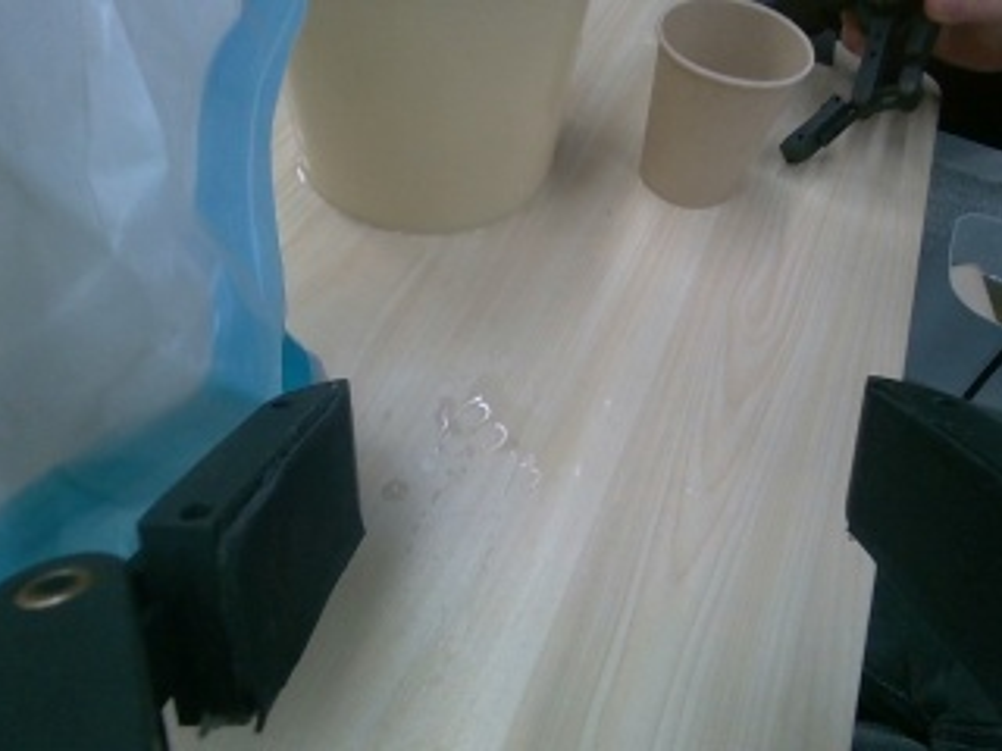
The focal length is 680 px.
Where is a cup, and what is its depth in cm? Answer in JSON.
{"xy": [734, 61], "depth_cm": 35.1}
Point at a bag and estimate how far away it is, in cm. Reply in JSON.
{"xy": [82, 345], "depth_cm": 9.5}
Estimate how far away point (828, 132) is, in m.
0.375
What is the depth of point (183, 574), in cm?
6.3
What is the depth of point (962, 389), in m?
0.832
